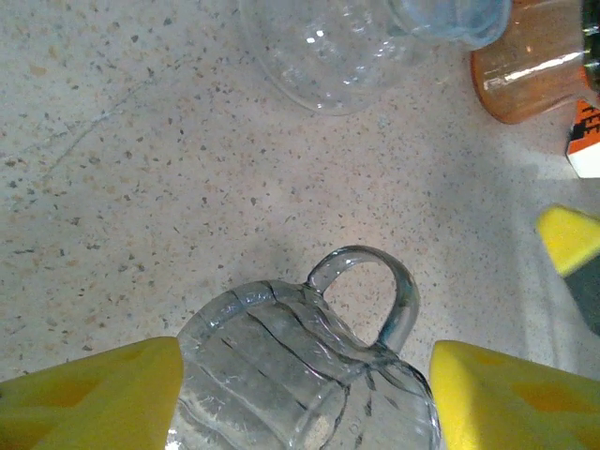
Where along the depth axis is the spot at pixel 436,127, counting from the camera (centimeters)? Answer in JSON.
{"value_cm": 29.5}

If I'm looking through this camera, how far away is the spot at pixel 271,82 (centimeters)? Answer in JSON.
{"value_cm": 20.7}

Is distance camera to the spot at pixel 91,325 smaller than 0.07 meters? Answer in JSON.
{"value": false}

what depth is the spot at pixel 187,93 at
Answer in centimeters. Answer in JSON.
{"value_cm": 18.1}

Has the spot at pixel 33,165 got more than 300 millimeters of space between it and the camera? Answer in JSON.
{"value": false}

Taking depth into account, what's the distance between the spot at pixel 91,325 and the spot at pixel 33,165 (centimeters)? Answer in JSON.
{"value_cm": 7.1}

